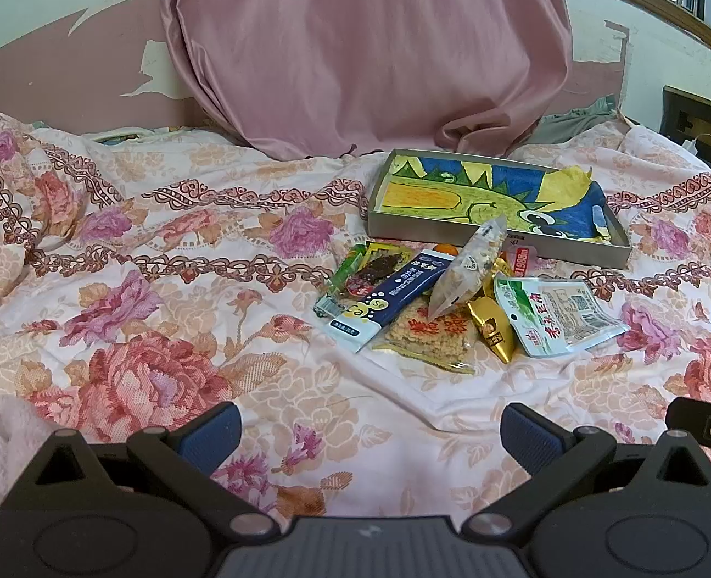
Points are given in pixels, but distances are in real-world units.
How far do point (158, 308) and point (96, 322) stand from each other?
69 mm

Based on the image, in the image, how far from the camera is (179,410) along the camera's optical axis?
263 millimetres

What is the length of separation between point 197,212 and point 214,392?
1.025ft

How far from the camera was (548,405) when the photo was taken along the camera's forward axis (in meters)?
0.291

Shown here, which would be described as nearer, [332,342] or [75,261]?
[332,342]

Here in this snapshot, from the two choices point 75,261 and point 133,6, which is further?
point 133,6

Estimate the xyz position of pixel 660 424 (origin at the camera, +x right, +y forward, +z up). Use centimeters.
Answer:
(26.3, 26.5, -11.5)

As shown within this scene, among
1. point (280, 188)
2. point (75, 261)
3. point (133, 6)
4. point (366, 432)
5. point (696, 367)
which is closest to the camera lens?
point (366, 432)

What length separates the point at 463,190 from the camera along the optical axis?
62.1 centimetres

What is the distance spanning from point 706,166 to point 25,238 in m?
1.129

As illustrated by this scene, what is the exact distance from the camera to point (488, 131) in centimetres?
80.1

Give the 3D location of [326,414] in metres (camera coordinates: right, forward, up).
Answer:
(-0.021, 0.283, -0.090)

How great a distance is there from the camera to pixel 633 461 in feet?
0.235

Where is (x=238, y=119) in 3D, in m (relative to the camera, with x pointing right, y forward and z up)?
(-0.222, 0.701, 0.320)

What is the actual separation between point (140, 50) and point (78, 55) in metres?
0.181

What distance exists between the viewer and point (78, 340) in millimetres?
309

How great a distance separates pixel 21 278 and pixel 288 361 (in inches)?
15.15

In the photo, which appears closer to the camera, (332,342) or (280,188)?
(332,342)

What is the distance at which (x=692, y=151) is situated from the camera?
76.7cm

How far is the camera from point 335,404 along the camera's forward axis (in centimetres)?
28.9

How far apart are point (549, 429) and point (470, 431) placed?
18.5cm

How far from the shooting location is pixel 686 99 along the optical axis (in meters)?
0.809

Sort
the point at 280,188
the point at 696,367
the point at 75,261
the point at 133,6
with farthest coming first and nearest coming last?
the point at 133,6 > the point at 280,188 > the point at 75,261 > the point at 696,367
